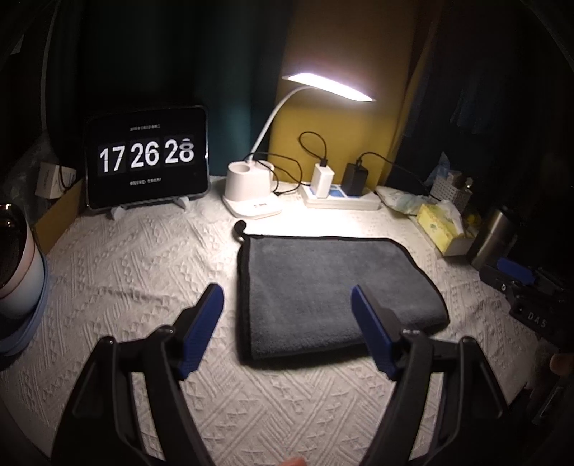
Guess how far point (239, 241) is from the lens. [inches]
Answer: Looks like 13.0 in.
distance camera point (280, 264)
[inches]
Answer: Roughly 11.8 in.
which is nearer, point (325, 307) or point (292, 210)
Answer: Point (325, 307), by the look of it.
is point (205, 196) closer than 8.2 in to the camera
Write 1 for yes and 0 for no.
Answer: 0
What depth does the camera see point (366, 227) at (inches)?
Answer: Maybe 16.9 in.
how far away is point (114, 124) from the camera in this shot
[inches]
Answer: Close to 11.0 in.
